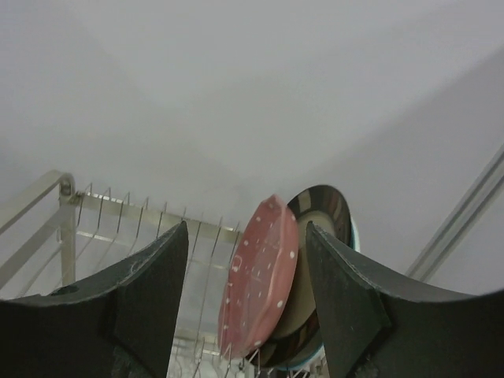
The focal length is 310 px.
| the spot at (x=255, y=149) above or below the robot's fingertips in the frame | Above. |
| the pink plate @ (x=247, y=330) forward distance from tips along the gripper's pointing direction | 11 mm. |
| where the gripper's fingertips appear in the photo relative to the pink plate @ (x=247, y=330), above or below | Above. |
